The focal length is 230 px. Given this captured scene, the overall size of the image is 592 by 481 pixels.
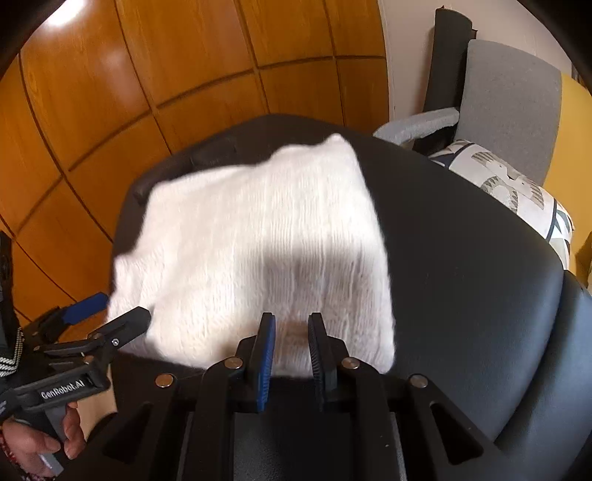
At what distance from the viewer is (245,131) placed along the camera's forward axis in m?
0.56

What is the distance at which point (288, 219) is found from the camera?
0.17 m

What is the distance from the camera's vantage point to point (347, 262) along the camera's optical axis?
14.7cm

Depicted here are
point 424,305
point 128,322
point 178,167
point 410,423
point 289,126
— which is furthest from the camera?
point 289,126

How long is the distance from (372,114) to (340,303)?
49.86 inches

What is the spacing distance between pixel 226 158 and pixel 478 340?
526 millimetres

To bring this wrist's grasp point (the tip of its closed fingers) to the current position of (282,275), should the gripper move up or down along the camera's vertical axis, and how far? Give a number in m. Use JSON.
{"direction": "up", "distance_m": 0.024}

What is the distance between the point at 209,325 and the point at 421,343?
15.9 cm

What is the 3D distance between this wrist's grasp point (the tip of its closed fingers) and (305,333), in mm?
13

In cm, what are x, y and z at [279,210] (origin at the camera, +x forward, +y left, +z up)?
(17.2, 0.9, 3.6)

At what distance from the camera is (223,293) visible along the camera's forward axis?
14.7cm

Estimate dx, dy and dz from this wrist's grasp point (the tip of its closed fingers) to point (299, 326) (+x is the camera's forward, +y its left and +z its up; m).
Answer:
(0.007, -0.004, -0.006)

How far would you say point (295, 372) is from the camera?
0.14 m

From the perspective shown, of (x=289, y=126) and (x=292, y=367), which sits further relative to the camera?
(x=289, y=126)

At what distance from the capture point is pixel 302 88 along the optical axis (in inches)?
29.34

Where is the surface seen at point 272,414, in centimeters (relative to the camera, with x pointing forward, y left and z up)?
(14.0, 1.4, -11.7)

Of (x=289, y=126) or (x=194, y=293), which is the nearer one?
(x=194, y=293)

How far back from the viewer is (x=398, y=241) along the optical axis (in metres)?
0.22

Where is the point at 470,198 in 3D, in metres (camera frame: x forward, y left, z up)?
(0.237, -0.252, 0.082)

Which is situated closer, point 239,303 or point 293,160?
point 239,303

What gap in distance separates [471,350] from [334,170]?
19.9 cm

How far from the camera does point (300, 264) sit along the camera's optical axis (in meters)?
0.15

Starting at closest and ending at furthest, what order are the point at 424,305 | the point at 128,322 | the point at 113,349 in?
the point at 113,349
the point at 128,322
the point at 424,305

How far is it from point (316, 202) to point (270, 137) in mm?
408

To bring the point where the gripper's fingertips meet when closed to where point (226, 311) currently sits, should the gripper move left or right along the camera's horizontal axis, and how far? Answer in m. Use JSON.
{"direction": "left", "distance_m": 0.043}

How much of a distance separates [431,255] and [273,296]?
16.5 centimetres

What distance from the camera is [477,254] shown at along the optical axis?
0.18 metres
